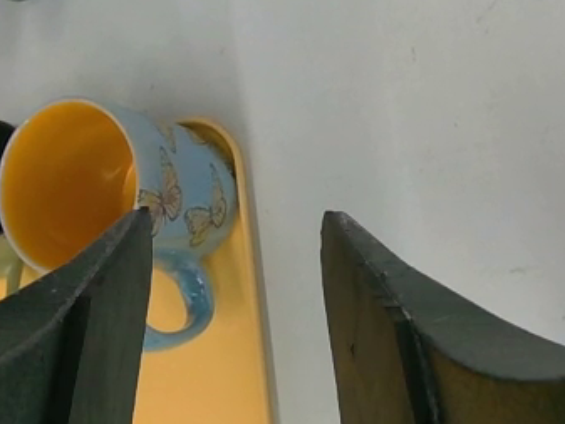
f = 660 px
Prompt: Judged from the camera's view, is the sentence 'the light blue mug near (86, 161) is not on the gripper's right' true or false?
Response: true

Prompt: Swiping the light blue mug toward the gripper: right or left, from the camera's view?
Response: right

